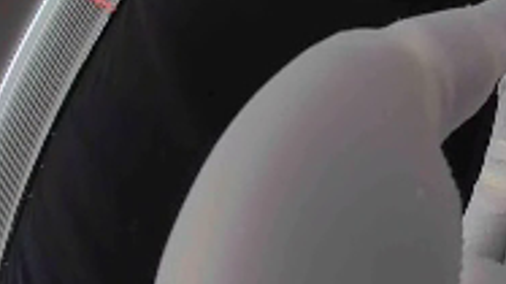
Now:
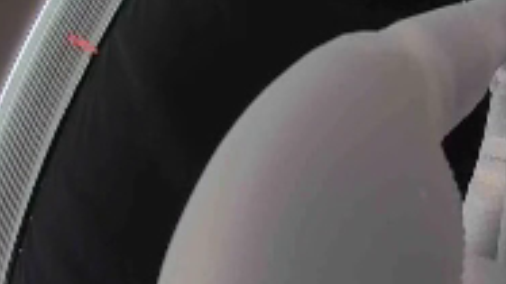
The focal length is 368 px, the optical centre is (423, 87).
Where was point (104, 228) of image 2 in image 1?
[111, 183]
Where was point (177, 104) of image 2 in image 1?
[190, 70]
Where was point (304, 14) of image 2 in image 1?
out of view
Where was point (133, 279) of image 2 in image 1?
[136, 235]
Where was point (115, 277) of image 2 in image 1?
[118, 230]
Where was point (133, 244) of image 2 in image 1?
[139, 201]
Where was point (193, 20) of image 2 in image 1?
out of view
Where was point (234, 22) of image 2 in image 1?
out of view
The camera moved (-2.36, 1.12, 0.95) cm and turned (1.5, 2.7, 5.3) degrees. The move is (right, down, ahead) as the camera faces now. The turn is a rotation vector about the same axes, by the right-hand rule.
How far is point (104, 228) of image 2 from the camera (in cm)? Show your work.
Match in image 1: (111, 183)
Lens distortion: too large to triangulate
Estimated depth ≈ 68.4 cm
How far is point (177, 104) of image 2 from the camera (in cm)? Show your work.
Match in image 1: (190, 70)
Lens distortion: too large to triangulate
Estimated depth ≈ 78.2 cm
